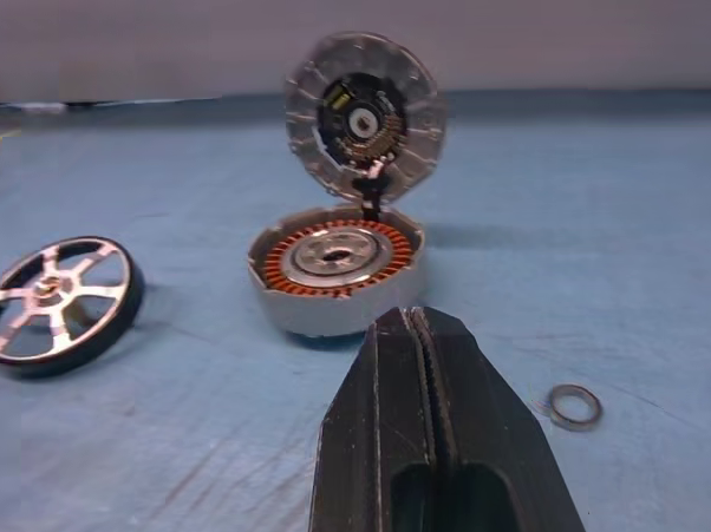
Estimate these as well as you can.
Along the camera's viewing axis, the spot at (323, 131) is 24.5 cm out.
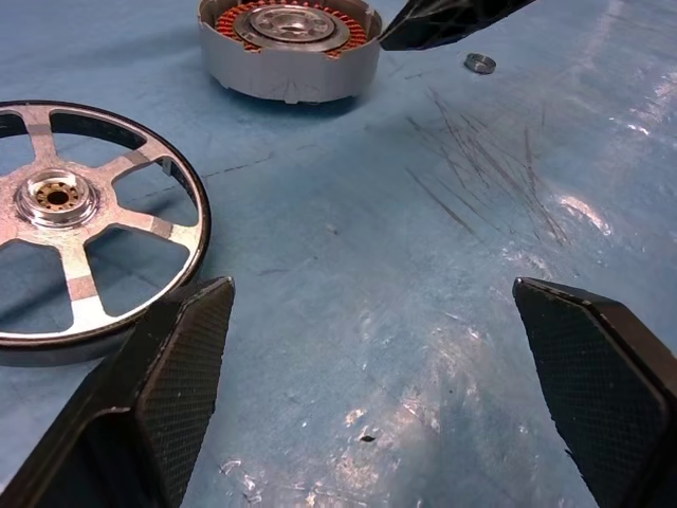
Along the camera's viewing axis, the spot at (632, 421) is 6.4 cm out.
